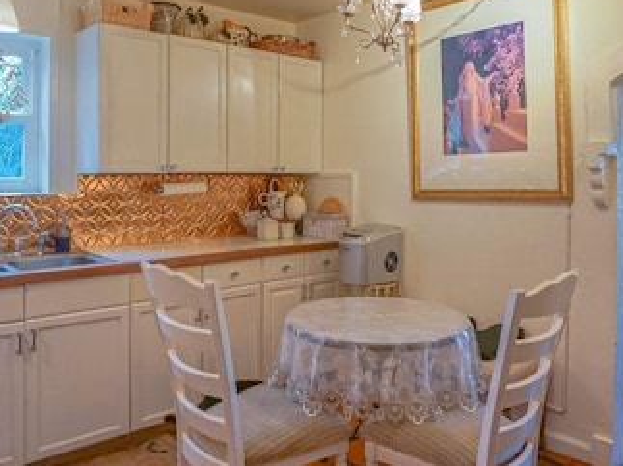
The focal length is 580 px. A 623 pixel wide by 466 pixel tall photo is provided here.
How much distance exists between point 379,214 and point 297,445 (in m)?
1.94

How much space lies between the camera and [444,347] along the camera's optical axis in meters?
2.01

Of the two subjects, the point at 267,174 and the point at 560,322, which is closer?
the point at 560,322

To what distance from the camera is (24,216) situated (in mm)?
3171

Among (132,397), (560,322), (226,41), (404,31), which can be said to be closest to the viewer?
(560,322)

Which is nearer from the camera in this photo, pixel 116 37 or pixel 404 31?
pixel 404 31

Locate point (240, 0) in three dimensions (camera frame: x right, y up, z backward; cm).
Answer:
(-46, 151, -359)

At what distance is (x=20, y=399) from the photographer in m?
2.64

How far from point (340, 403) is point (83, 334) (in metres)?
1.37

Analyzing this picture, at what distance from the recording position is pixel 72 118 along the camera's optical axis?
10.7 feet

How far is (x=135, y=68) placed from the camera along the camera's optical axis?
313 centimetres

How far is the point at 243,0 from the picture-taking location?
3.59 meters

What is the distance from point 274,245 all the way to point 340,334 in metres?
1.47

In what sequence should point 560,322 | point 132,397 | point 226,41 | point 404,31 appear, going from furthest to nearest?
point 226,41 → point 132,397 → point 404,31 → point 560,322

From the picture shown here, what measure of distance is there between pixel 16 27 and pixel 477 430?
250 centimetres

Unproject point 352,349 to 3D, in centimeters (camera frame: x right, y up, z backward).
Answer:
(14, -38, -198)

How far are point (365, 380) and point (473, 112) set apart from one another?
5.67ft

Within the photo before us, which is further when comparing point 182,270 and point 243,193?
point 243,193

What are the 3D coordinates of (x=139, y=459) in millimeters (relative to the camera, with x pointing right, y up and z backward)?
(-798, -1046, -2882)

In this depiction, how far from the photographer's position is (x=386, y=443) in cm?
204

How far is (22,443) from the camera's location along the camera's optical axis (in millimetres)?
2660

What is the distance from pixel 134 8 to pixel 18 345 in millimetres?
1805

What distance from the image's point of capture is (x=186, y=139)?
11.2ft
